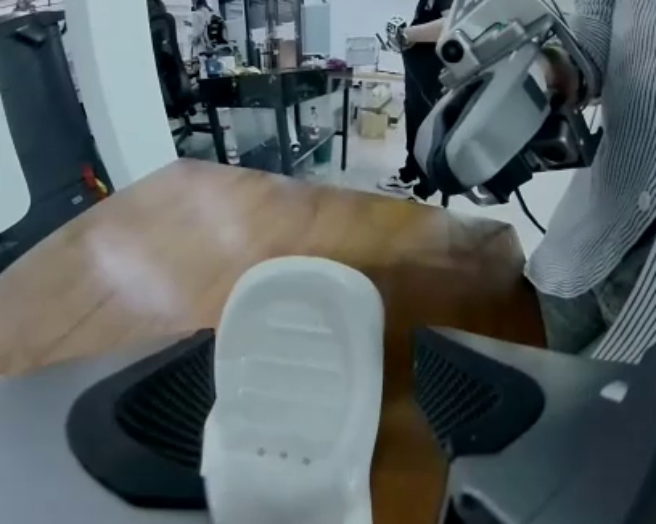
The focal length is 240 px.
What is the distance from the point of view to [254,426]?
0.360 ft

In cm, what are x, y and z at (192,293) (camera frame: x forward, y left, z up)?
(20.8, 12.4, -3.2)

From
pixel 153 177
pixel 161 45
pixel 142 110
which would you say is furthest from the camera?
pixel 161 45

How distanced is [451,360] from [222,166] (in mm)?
436

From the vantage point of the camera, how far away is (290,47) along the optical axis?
457.8 centimetres

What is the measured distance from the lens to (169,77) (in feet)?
3.75

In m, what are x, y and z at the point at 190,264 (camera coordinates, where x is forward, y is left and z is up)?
(0.231, 0.141, -0.006)

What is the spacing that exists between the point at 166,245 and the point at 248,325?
20.0 centimetres

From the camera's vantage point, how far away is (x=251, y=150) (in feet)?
4.62

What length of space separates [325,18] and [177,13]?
3432 mm

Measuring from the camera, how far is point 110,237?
25.2 centimetres

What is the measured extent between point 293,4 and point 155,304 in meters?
7.07

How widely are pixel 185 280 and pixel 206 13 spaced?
3437 millimetres

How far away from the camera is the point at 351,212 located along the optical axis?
29.1 cm

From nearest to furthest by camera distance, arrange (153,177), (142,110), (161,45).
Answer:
(153,177), (142,110), (161,45)

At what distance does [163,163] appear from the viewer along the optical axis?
73.5 cm

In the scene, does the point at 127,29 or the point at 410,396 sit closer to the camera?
the point at 410,396

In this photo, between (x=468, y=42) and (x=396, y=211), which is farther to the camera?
(x=396, y=211)

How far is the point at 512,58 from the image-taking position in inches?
3.59

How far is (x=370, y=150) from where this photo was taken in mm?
2163

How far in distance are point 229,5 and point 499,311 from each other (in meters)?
7.84

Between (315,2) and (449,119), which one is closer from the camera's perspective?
(449,119)

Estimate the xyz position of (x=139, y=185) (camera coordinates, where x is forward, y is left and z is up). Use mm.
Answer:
(343, 333, 122)
